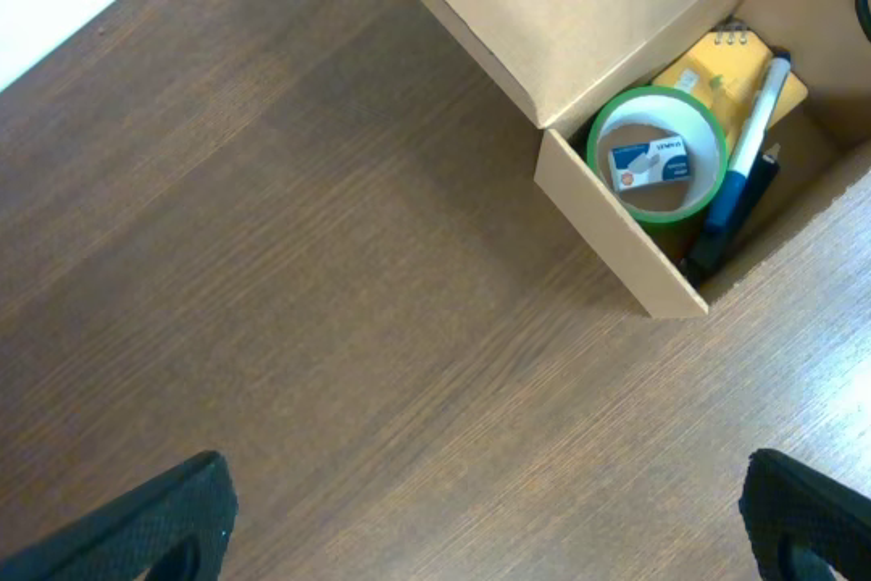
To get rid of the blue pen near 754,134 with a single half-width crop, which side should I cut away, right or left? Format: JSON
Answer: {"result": "right"}
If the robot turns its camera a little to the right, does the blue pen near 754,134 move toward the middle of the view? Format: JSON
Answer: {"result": "yes"}
